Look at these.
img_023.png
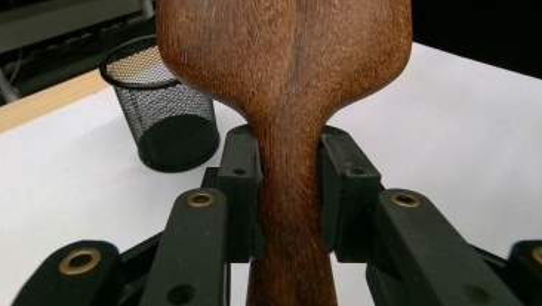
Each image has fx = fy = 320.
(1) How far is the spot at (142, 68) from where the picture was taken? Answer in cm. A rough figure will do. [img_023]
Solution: 30
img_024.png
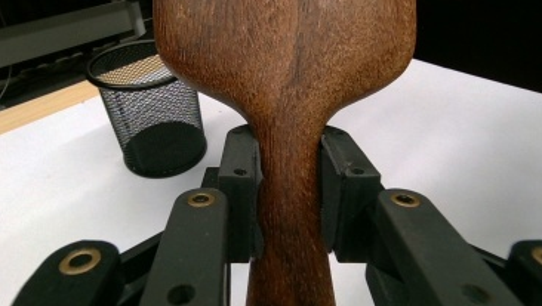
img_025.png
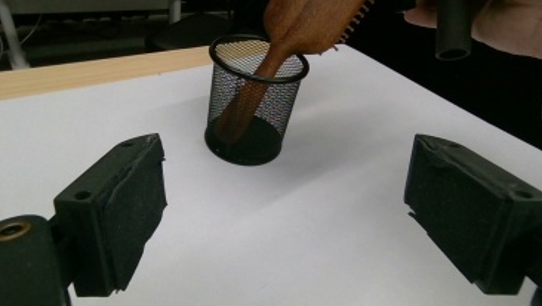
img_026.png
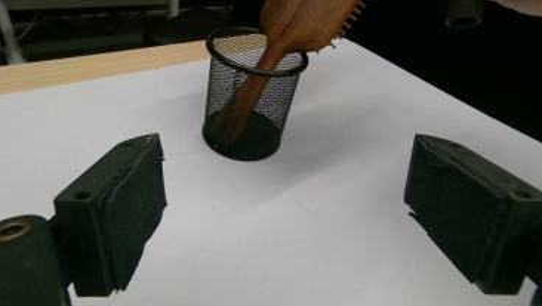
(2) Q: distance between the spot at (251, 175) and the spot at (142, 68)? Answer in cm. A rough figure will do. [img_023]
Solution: 27
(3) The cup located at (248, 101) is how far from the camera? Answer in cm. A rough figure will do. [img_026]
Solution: 27
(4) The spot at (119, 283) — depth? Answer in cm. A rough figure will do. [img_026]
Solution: 7
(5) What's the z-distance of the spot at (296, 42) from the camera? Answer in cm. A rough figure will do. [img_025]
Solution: 29
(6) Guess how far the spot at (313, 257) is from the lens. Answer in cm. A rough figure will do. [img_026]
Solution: 25
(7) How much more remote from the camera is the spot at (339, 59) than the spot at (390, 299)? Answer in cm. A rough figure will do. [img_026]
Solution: 32
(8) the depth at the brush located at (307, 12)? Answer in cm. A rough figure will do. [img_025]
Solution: 29
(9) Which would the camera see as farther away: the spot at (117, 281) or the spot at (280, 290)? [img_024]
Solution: spot at (280, 290)
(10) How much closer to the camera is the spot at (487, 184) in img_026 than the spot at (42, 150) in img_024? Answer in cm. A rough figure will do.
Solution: 25
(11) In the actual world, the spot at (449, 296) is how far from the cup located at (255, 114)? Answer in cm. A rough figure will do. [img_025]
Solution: 22
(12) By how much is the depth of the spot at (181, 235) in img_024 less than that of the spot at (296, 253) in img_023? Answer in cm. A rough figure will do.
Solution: 2
